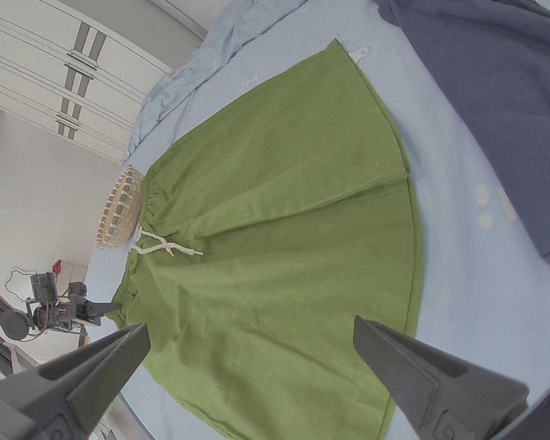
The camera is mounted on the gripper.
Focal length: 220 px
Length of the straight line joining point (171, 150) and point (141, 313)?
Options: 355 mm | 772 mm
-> 355 mm
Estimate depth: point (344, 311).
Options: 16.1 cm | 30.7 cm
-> 16.1 cm
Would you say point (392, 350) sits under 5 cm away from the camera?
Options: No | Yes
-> No
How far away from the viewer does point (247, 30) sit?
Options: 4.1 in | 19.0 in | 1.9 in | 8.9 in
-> 19.0 in
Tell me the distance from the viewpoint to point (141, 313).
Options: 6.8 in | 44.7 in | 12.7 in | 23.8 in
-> 12.7 in
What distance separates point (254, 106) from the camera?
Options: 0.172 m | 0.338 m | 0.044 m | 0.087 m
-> 0.338 m
